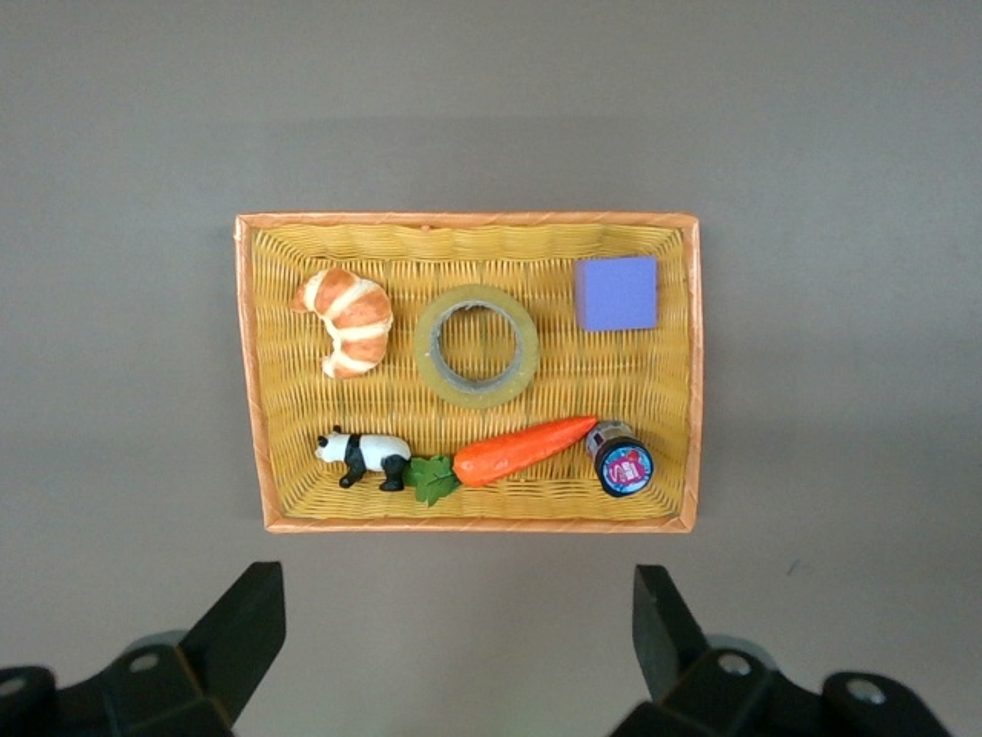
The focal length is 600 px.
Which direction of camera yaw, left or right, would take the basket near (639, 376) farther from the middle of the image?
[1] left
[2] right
1
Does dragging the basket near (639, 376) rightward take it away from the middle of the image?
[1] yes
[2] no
1
